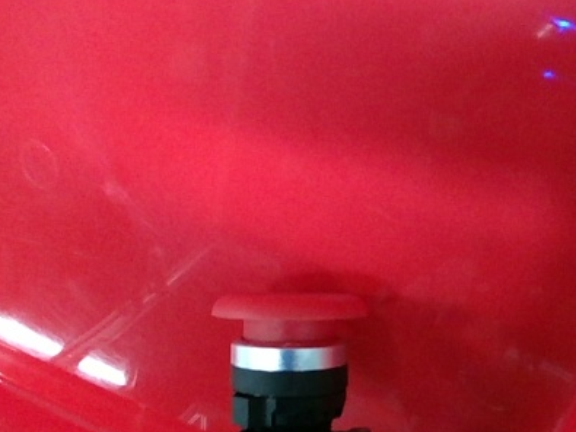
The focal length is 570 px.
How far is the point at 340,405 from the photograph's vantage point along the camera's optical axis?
13.6cm

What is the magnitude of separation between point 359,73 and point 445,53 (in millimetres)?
21

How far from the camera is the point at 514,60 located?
0.12m

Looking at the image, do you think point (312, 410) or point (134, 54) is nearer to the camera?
point (312, 410)

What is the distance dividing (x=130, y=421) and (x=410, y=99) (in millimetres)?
176

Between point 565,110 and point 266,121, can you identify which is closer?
point 565,110

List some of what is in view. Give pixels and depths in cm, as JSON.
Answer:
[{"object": "red tray", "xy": [468, 133], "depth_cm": 13.3}, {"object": "red button", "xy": [290, 349], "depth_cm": 13.1}]

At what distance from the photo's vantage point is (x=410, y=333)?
0.518 ft

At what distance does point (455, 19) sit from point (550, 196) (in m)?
0.05

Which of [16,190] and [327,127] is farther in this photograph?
[16,190]

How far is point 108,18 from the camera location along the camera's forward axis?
0.17m

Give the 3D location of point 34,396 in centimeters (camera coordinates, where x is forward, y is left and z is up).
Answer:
(25.0, 11.2, -8.0)

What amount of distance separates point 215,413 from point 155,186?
90mm

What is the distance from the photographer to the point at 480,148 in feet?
0.43

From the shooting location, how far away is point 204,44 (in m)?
0.16

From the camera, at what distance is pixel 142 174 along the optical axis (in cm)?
18.4

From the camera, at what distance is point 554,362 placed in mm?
142

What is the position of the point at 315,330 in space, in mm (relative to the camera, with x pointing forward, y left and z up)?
(138, -7, -28)
